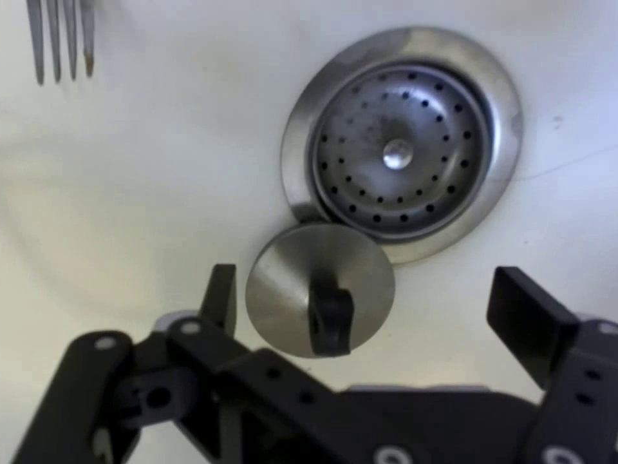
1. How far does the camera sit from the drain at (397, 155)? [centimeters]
22.5
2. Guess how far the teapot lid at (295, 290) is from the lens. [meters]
0.237
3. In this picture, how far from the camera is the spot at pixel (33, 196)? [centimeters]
20.7
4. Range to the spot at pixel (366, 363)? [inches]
10.7
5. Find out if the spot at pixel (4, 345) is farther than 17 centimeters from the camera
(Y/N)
Y
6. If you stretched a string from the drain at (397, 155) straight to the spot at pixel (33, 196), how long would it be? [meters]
0.169
